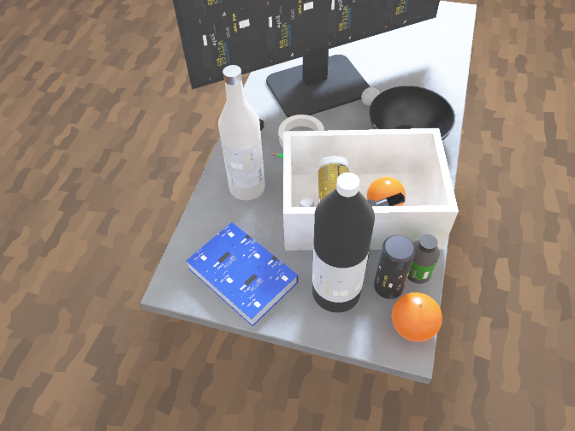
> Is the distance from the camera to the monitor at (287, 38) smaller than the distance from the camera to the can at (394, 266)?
no
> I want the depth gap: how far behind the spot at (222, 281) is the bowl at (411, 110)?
25.7 centimeters
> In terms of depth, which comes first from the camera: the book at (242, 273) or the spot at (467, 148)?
the book at (242, 273)
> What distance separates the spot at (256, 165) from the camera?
102.6 centimeters
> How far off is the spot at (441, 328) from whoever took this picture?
167.0 centimeters
